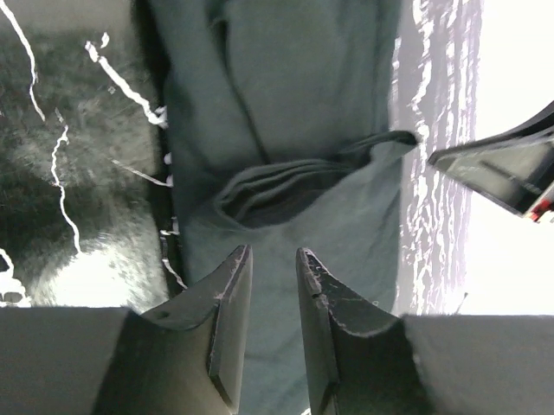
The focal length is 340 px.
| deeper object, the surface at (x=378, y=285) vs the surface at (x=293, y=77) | The surface at (x=378, y=285) |
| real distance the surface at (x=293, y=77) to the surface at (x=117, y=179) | 130 mm |
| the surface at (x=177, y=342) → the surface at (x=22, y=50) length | 140 mm |
